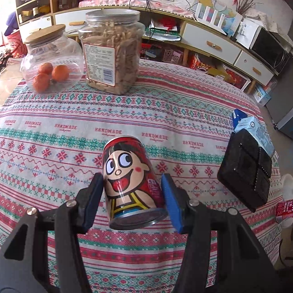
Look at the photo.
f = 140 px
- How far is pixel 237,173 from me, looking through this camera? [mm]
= 152
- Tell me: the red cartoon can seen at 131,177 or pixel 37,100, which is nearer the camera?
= red cartoon can seen at 131,177
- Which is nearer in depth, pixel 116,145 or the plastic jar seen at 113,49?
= pixel 116,145
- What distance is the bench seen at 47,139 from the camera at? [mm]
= 172
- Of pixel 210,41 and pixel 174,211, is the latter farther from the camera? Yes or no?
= No
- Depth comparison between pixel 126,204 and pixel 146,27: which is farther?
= pixel 146,27
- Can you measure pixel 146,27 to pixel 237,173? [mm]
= 1021
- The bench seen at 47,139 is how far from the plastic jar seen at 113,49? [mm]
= 166
